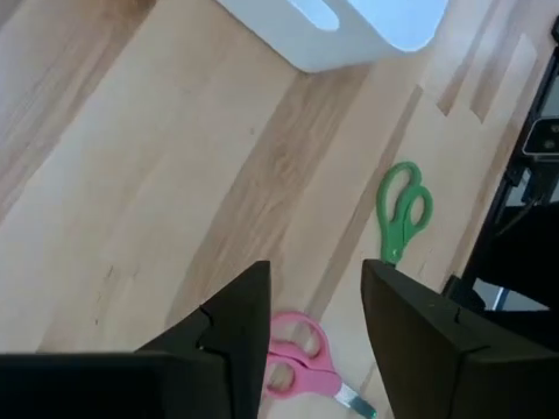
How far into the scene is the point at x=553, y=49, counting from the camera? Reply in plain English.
The camera's distance to the point at x=553, y=49 comes out to 15.4 in.

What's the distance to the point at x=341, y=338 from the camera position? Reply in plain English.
Along the camera's viewing axis, the point at x=341, y=338 is 10.9 in out.

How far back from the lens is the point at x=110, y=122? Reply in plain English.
The range from the camera to the point at x=110, y=122 is 7.7 in.

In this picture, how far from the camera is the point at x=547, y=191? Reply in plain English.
The point at x=547, y=191 has a depth from the camera of 13.1 in.

